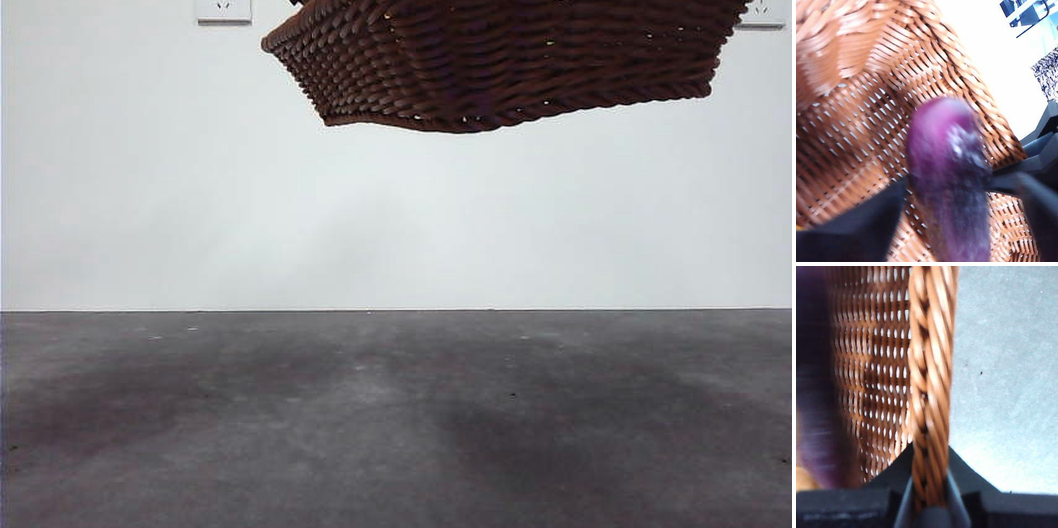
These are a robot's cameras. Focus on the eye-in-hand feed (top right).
Q: up or down, tool frame, gripper line to the eggplant near (x=948, y=202), how far
I need it in cm. Format: JSON Positive means up.
A: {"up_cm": -0.6}
Q: How long is a straight line from the fingertips to the basket near (x=855, y=131) (cm)? Format: JSON
A: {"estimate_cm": 12.9}
Q: teleop check: sideways distance from claw to the eggplant near (x=948, y=202) (cm)? Format: JSON Count right as positive.
A: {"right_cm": -0.7}
